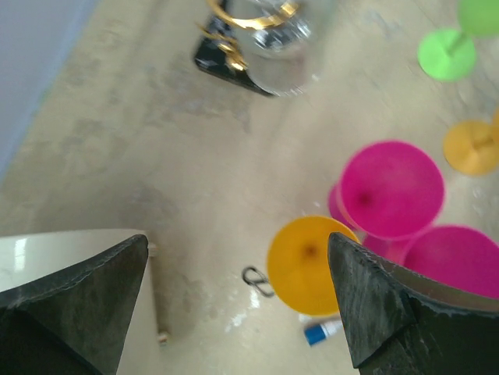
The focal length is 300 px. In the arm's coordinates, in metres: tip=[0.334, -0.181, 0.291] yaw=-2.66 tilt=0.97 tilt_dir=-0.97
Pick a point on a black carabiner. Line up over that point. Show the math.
Black carabiner: pixel (253, 281)
Going straight down, the gripper lands at: (279, 233)
Offset right in the picture ~ -0.037 m
Offset up in the picture ~ -0.066 m
Picture right, in the arm's axes = (cos(yaw), sin(yaw)) = (cos(-2.66), sin(-2.66)) = (-0.886, -0.463)
Picture up, in the arm's axes = (-sin(yaw), cos(yaw)) = (0.463, -0.886)
Move = offset right * picture right + offset up * picture up = -0.037 * (-0.886, -0.463) + (-0.066) * (0.463, -0.886) = (0.002, 0.076) m
New position = tip + move = (0.334, -0.181) + (0.002, 0.076) = (0.336, -0.105) m
Length of the move = sqrt(0.002**2 + 0.076**2) = 0.076 m
Lined up before the move (within 0.02 m)? 0.076 >= 0.02, so no
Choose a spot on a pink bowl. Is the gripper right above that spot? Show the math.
Pink bowl: pixel (391, 187)
Going straight down, the gripper lands at: (279, 233)
Offset right in the picture ~ 0.123 m
Offset up in the picture ~ 0.047 m
Picture right, in the arm's axes = (cos(yaw), sin(yaw)) = (cos(-2.66), sin(-2.66)) = (-0.886, -0.463)
Picture up, in the arm's axes = (-sin(yaw), cos(yaw)) = (0.463, -0.886)
Move = offset right * picture right + offset up * picture up = 0.123 * (-0.886, -0.463) + 0.047 * (0.463, -0.886) = (-0.087, -0.099) m
New position = tip + move = (0.334, -0.181) + (-0.087, -0.099) = (0.247, -0.280) m
Length of the move = sqrt((-0.087)**2 + (-0.099)**2) = 0.132 m
Lined up (within 0.02 m)? 0.132 >= 0.02, so no
